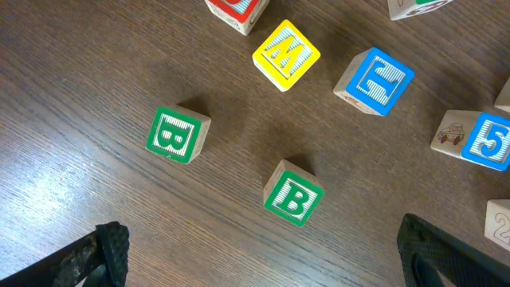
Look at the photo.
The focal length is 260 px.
For the fingers to line up with the pale block @ (498, 206), the hand should shift 176 millimeters right.
Seen from the wrist camera, the blue block @ (486, 151) is offset from the fingertips by 142 millimeters right.
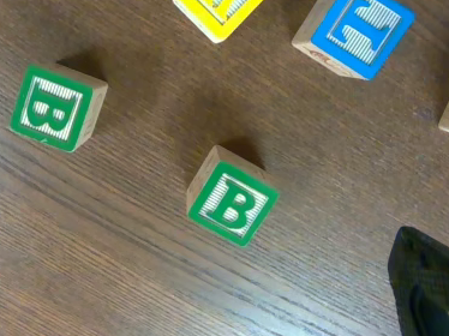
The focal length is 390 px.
For the fingers to line up with the green block @ (234, 201), the hand should shift 26 millimeters right.
Seen from the wrist camera, the blue block @ (364, 25) is offset from the fingertips by 75 millimeters right.
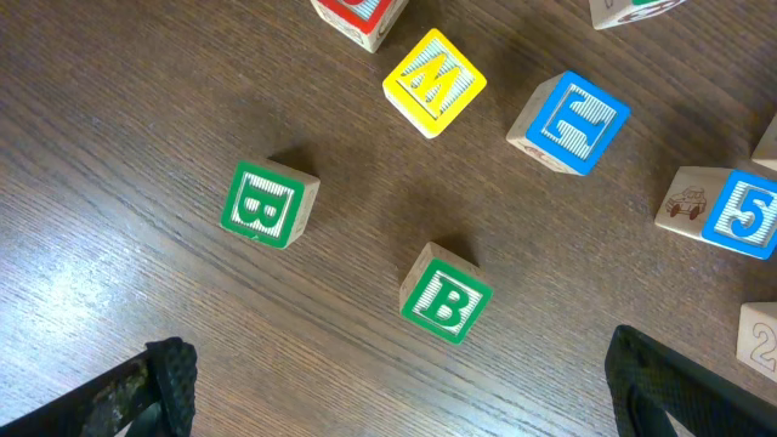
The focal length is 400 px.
For the fingers to line up with the blue block @ (741, 228), the hand should shift 142 millimeters right.
Seen from the wrist camera, the pale block @ (756, 344) is offset from the fingertips by 176 millimeters right.
